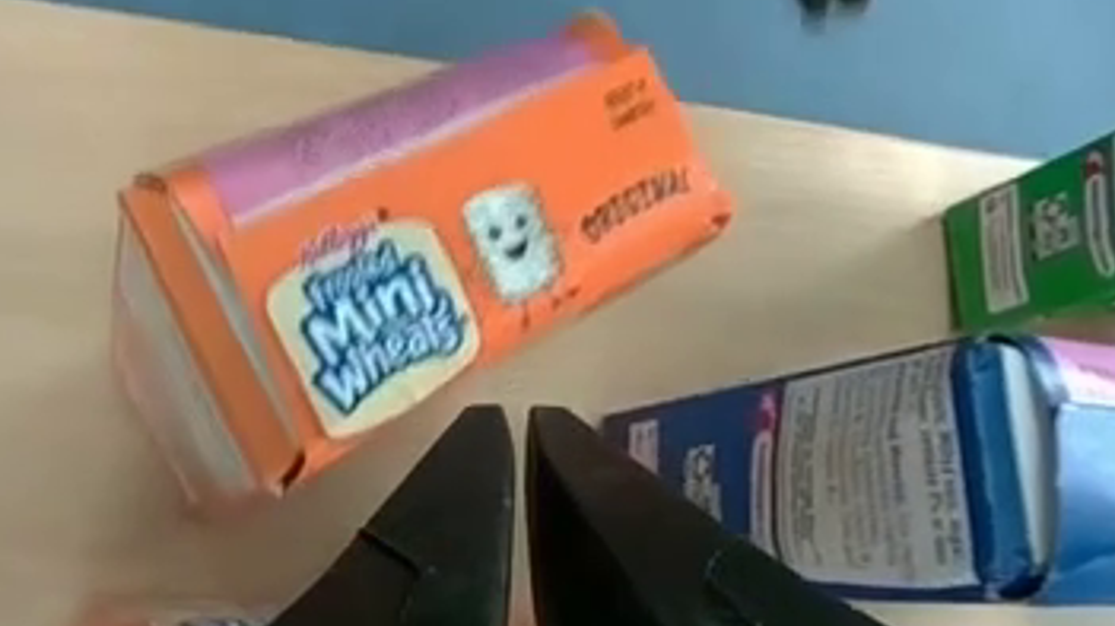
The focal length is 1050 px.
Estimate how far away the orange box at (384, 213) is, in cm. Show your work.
Real size ≈ 3.4 cm
Opposite edges: (329, 114), (470, 367)
Size in pixels = √((470 - 329)² + (367 - 114)²) = 290 px
Depth = focal length × real size / size in pixels = 1050 × 3.4 / 290 = 12.3 cm
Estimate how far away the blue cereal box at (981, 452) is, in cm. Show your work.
Real size ≈ 3.8 cm
Opposite edges: (979, 598), (983, 337)
Size in pixels = √((983 - 979)² + (598 - 337)²) = 261 px
Depth = focal length × real size / size in pixels = 1050 × 3.8 / 261 = 15.3 cm
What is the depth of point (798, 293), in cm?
29.3
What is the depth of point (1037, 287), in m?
0.276
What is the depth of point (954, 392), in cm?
15.5
